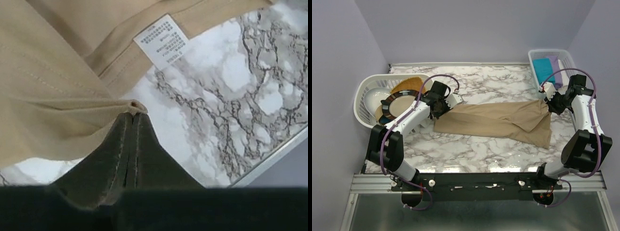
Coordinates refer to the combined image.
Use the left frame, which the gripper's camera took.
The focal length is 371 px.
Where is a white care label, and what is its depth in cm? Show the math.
Position in the image: (163, 42)
Endpoints: (146, 55), (180, 29)
Span in pixels = sqrt((180 - 146)^2 + (55 - 29)^2) = 43 px
Physical span: about 3.1 cm
Distance from the camera = focal length * physical span / span in pixels = 371 * 3.1 / 43 = 26.7 cm
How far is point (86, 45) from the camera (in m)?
0.256
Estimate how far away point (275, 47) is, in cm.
29.6
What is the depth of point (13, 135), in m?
0.255
